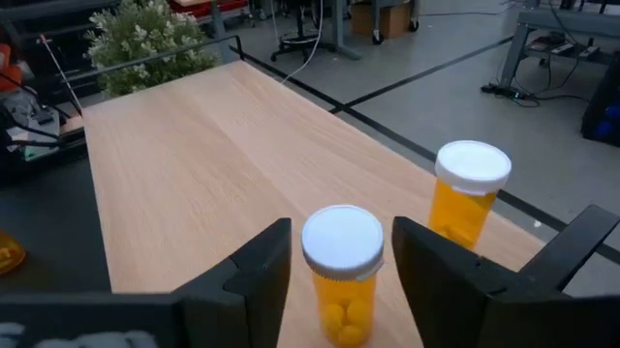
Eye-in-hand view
**Question:** you're the gripper. is the tiny translucent orange pill bottle seen at <472, 164> less than 3 cm from your fingertips? Answer yes or no.
**Answer:** no

**Question:** How far is the white cap seen at <343, 231> from where the fingertips are? Round it. Answer in a sentence.
**Answer:** Distance from the claw tips to the white cap seen at <343, 231> is estimated at 1 cm.

